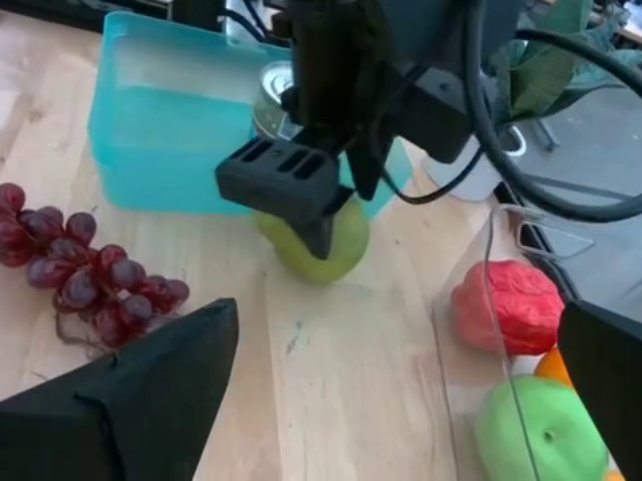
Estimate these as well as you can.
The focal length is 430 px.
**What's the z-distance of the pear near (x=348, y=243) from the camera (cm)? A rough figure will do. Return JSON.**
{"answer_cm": 31}

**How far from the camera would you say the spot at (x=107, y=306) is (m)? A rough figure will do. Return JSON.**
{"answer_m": 0.25}

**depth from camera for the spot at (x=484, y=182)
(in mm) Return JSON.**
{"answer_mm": 466}

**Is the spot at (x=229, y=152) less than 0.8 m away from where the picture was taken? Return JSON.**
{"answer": true}

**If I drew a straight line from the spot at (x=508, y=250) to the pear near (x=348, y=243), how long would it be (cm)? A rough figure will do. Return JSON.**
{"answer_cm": 17}

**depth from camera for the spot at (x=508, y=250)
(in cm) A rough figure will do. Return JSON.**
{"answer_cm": 39}

